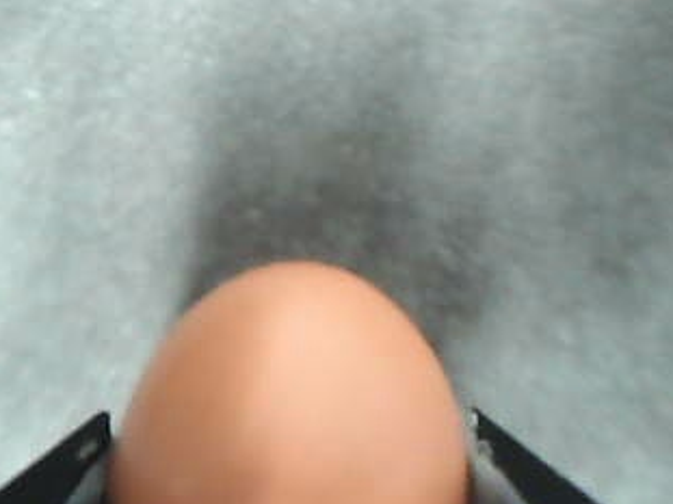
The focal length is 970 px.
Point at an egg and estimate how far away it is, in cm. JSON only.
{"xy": [286, 474], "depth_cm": 9.8}
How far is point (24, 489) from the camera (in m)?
0.105
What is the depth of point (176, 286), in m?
0.144
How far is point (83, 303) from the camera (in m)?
0.146
